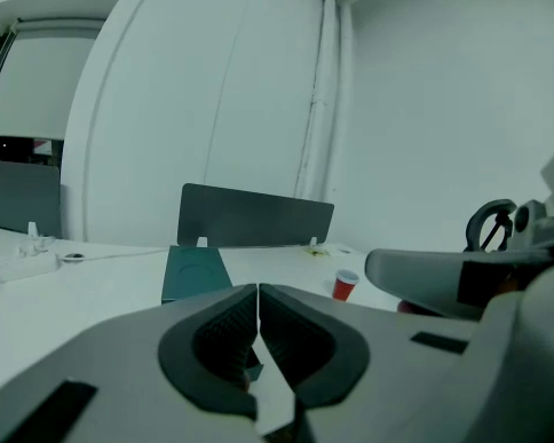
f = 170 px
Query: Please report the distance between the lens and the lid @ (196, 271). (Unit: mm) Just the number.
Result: 391
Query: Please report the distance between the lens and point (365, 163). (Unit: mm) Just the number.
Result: 1000
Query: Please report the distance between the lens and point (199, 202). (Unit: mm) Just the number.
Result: 573
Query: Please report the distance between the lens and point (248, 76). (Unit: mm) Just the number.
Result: 625
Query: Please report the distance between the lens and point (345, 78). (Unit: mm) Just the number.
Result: 896
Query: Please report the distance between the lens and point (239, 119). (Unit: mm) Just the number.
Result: 670
